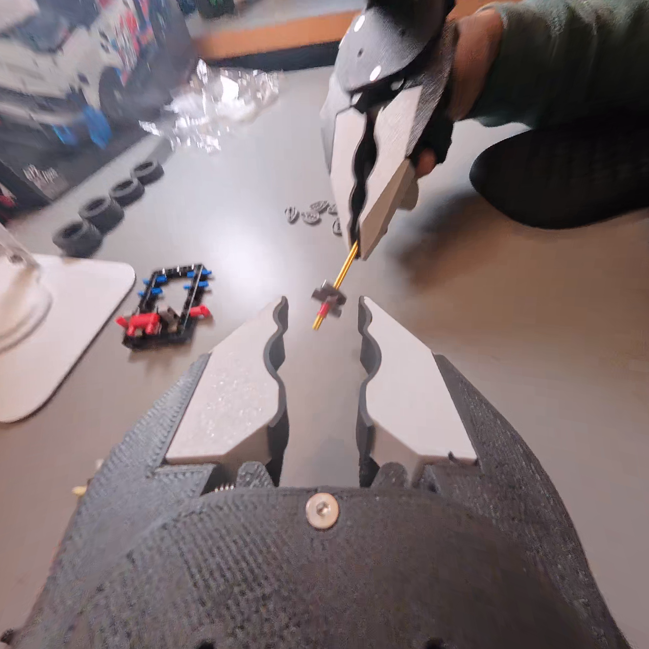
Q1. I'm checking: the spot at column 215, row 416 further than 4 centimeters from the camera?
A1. yes

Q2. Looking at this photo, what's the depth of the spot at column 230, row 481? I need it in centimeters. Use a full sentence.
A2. The spot at column 230, row 481 appears at a camera distance of 6.6 centimeters.

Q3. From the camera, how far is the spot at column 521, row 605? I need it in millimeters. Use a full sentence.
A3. The camera sees the spot at column 521, row 605 at a depth of 40 millimeters.

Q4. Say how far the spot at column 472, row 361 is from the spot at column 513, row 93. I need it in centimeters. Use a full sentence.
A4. Going straight from the spot at column 472, row 361 to the spot at column 513, row 93 covers 21.6 centimeters.

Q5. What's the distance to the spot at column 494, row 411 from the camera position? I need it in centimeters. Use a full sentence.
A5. The camera is separated from the spot at column 494, row 411 by 7.4 centimeters.

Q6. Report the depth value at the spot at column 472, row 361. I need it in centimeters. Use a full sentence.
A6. Looking through the camera, the spot at column 472, row 361 is about 18.8 centimeters away.

